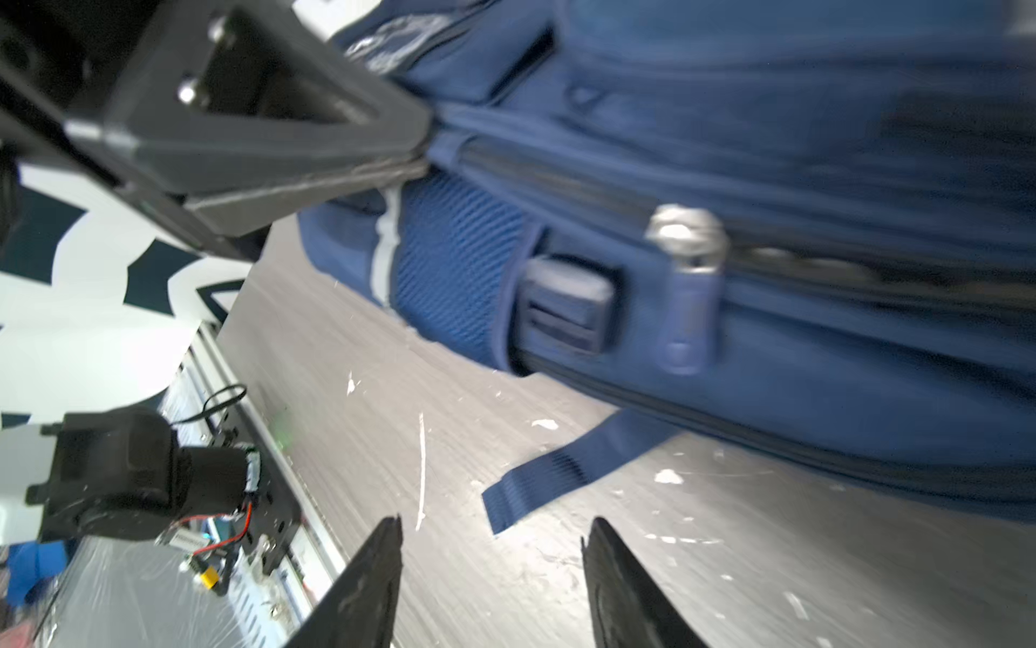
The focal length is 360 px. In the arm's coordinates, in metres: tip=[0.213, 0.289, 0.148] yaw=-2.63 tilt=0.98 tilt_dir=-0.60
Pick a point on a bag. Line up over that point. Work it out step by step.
Bag: pixel (717, 219)
Where the gripper would land: (631, 501)
Offset right in the image ≈ 0.064 m
Offset up in the image ≈ 0.065 m
Image right, in the arm's axes = (cos(yaw), sin(yaw)) = (cos(-2.63), sin(-2.63)) = (-0.872, -0.490)
Image up, in the arm's axes = (-sin(yaw), cos(yaw)) = (0.490, -0.872)
Move = offset right × image right + offset up × image up = 0.064 × (-0.872, -0.490) + 0.065 × (0.490, -0.872) = (-0.024, -0.088) m
New position = tip + move = (0.213, 0.289) + (-0.024, -0.088) = (0.189, 0.201) m
Length of the move = √((-0.024)² + (-0.088)²) = 0.091 m
Lined up to begin with (within 0.02 m)? 0.091 ≥ 0.02, so no
